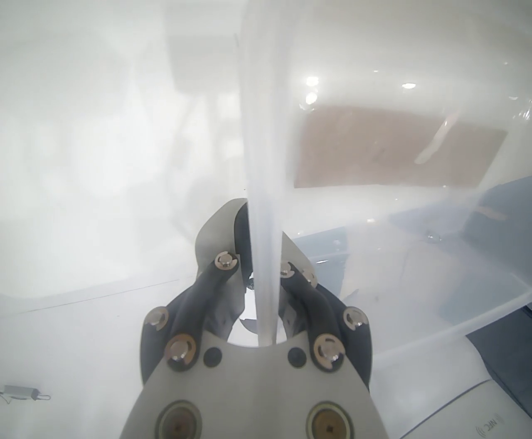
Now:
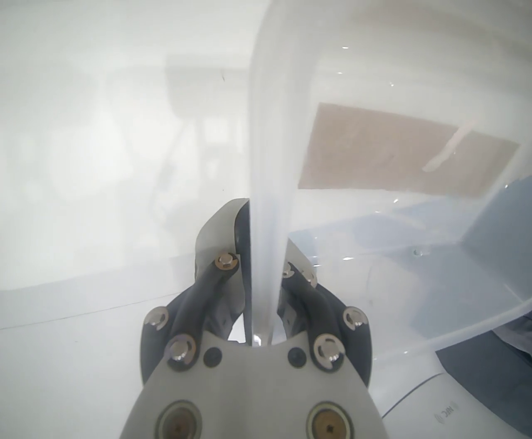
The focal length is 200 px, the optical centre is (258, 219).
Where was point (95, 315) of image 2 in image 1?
[119, 313]
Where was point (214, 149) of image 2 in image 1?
[229, 133]
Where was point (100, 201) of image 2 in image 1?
[105, 203]
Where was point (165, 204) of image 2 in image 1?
[176, 203]
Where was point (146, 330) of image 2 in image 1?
on the gripper
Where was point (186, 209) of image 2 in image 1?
[201, 207]
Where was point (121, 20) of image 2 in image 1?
out of view
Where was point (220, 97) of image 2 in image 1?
[233, 61]
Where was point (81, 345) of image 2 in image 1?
[109, 340]
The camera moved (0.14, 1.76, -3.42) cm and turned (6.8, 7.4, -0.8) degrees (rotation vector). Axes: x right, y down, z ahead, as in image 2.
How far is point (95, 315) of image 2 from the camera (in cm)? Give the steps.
Same point in image 1: (119, 313)
Lens distortion: too large to triangulate
Depth by eye ≈ 20.8 cm
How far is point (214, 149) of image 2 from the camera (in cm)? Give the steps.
Same point in image 1: (229, 133)
Lens distortion: small
Without the rotation = (229, 133) rotated by (-6.8, -7.4, 0.8) degrees = (205, 157)
Parallax in x = 205 − 214 = -9 px, too small to triangulate
Depth by eye ≈ 17.3 cm
